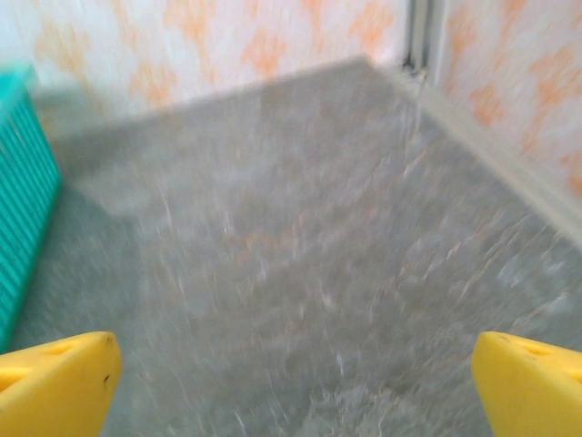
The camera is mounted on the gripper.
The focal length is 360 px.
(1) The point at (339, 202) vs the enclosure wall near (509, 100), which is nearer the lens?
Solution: point at (339, 202)
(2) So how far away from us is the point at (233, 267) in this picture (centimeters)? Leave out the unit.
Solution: 26.1
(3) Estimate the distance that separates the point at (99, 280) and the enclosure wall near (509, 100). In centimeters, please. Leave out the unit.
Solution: 42.3
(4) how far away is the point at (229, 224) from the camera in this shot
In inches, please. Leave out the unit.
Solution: 11.5
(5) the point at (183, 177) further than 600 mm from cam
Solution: no
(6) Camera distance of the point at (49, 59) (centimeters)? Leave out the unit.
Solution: 38.6
